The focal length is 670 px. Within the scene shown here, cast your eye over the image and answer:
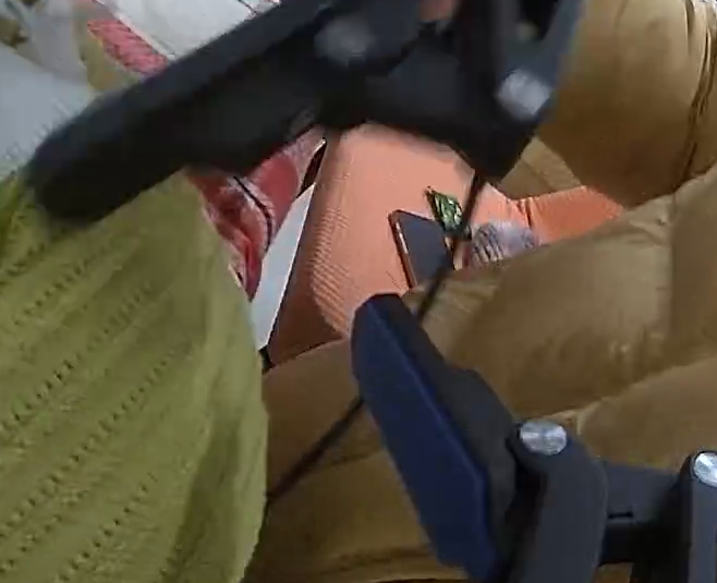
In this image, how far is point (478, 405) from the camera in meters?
0.10

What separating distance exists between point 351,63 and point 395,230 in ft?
1.91

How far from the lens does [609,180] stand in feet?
1.11

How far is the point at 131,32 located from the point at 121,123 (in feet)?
0.76

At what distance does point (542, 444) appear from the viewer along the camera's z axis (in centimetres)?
9.2

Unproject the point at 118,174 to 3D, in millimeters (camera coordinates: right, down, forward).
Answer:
(-34, -16, 90)

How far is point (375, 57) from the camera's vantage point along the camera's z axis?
0.321ft

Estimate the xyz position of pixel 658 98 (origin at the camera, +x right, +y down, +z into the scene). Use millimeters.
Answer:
(150, -79, 292)

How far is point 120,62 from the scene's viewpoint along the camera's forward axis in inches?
10.56

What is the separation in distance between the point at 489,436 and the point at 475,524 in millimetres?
13

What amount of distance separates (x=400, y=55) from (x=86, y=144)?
5.0 cm

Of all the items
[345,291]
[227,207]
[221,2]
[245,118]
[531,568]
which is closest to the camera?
[531,568]

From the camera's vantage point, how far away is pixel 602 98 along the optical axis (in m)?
0.29

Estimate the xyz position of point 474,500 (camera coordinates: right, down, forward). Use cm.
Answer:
(1.7, 2.8, 8.8)

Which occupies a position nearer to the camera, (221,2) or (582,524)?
(582,524)

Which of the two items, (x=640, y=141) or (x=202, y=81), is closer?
(x=202, y=81)

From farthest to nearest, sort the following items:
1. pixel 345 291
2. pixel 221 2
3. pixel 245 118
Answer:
pixel 345 291 → pixel 221 2 → pixel 245 118

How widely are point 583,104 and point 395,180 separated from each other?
1.437ft

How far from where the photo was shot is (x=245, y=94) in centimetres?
9.5

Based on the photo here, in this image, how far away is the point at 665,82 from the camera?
0.29 m

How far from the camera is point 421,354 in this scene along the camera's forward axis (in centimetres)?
11.2

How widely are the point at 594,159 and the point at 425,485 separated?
0.26m
